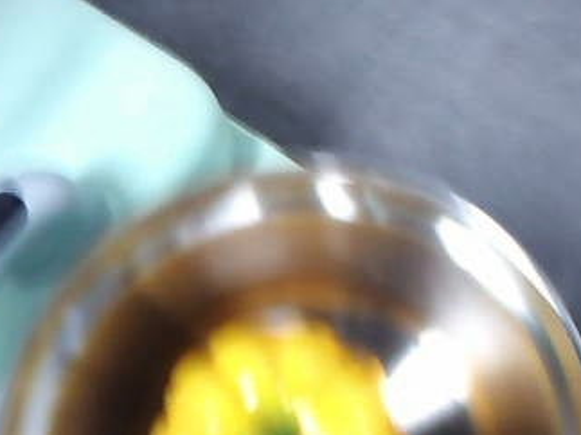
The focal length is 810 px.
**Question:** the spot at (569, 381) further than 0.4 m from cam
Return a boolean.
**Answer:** false

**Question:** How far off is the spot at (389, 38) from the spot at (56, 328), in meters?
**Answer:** around 0.246 m

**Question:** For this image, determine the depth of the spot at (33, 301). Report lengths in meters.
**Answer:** around 0.266 m

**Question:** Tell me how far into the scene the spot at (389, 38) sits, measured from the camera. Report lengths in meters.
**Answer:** around 0.400 m

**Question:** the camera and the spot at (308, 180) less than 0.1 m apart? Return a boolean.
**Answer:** false

